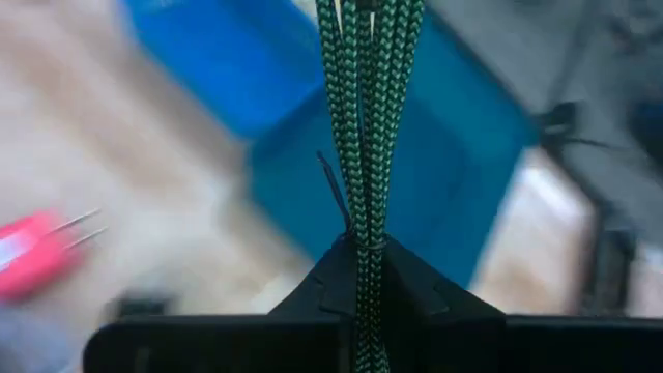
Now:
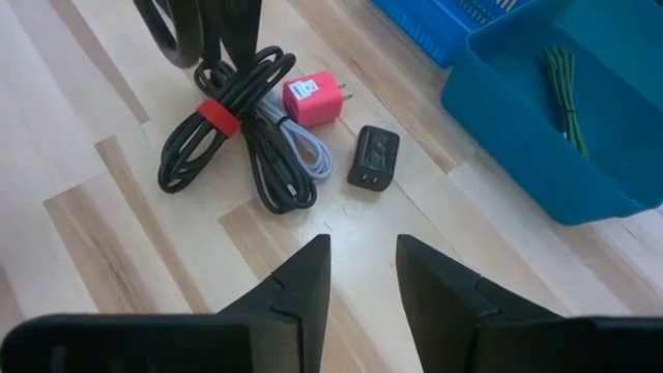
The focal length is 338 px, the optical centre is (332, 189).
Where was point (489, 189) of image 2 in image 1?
hidden
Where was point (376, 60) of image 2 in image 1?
[152, 147]
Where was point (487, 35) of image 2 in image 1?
[287, 120]
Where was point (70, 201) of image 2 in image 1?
out of view
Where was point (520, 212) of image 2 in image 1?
hidden
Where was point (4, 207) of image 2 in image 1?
out of view
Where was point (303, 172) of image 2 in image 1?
out of view
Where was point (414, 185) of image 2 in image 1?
hidden
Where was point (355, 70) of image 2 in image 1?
[119, 171]
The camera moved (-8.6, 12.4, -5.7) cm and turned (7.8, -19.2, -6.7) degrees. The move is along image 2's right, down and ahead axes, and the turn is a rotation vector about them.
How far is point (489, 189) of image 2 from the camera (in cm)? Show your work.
In image 1: hidden, so can't triangulate
Estimated depth ~ 29.4 cm
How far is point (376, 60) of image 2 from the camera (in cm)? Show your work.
In image 1: (152, 147)
Lens distortion: small
With the camera's turn undone = (152, 147) rotated by (-7.8, 19.2, 6.7) degrees = (283, 183)
Disparity in y = 183 - 60 = 123 px
Pixels from centre = 183 - 189 = -6 px
Depth = (focal length * move down - pixels from centre * move ahead) / disparity = (338 * 12.4 - (-6) * (-5.7)) / 123 = (4191.2 - 34.2) / 123 = 4157 / 123 = 33.8 cm
